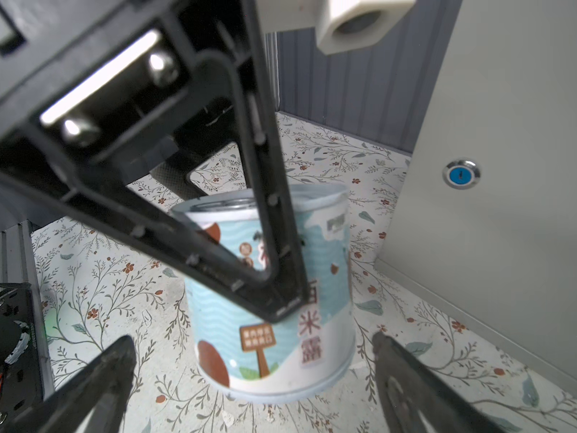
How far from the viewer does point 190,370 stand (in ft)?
0.92

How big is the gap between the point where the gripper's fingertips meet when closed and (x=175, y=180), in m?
0.10

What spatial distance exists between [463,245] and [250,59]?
0.960ft

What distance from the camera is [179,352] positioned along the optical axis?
0.29m

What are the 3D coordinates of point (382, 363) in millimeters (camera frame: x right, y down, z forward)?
(33, 50, 95)

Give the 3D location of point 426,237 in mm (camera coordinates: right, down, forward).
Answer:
(150, 22, 295)

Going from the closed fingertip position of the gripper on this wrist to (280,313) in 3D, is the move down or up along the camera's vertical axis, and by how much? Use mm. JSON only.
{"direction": "up", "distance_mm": 22}

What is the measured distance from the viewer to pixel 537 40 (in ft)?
0.56

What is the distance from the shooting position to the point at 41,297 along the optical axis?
33.9 cm

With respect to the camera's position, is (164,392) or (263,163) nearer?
(263,163)

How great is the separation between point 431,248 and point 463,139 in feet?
0.40

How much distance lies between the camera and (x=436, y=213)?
27.2 centimetres

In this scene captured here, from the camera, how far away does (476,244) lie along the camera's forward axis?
262 millimetres

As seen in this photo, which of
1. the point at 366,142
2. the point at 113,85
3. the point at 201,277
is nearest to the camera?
the point at 113,85

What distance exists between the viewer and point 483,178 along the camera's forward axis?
0.750 ft

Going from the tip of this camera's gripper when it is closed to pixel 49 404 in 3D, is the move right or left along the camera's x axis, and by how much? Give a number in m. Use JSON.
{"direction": "left", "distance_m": 0.047}

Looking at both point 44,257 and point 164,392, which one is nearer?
point 164,392

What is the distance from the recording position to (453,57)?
199 mm

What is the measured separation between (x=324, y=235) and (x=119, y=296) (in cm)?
39.1

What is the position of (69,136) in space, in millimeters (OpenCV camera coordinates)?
(-44, -15, 43)

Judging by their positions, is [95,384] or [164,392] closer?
[95,384]

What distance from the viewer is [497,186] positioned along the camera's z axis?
0.23 metres

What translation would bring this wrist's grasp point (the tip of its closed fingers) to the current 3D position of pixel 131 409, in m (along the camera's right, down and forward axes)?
(-0.159, 0.151, 0.157)

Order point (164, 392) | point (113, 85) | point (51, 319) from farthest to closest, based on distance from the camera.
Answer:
1. point (51, 319)
2. point (164, 392)
3. point (113, 85)

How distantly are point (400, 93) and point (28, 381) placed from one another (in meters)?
0.77

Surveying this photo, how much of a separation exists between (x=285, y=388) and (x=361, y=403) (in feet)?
0.77

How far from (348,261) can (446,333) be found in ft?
0.97
